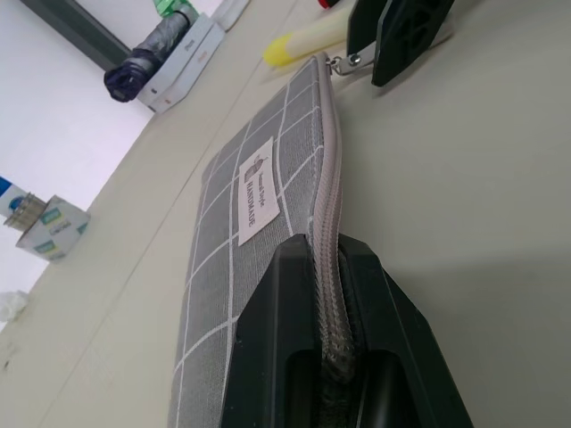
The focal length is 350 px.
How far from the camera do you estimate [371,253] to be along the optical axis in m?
0.078

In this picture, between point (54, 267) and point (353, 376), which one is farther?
point (54, 267)

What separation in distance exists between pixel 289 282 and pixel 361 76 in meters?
0.184

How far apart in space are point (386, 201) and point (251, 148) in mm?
83

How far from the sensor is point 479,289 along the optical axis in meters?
0.101

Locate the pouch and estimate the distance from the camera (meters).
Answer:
[259,187], 0.156 meters

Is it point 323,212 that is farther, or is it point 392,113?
point 392,113

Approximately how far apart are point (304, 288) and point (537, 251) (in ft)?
0.237

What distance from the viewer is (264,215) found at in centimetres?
14.0

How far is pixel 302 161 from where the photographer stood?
0.443ft

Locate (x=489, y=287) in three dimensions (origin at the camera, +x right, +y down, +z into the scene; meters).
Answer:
(0.058, 0.020, 0.100)

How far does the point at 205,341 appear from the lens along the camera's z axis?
5.15 inches

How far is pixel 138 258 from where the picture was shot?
12.90 inches

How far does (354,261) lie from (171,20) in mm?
682

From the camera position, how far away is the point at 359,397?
62 millimetres

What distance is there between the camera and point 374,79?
18.9 centimetres

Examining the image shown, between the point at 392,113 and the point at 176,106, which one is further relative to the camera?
the point at 176,106

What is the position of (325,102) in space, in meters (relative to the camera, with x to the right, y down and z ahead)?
(0.018, -0.050, 0.158)
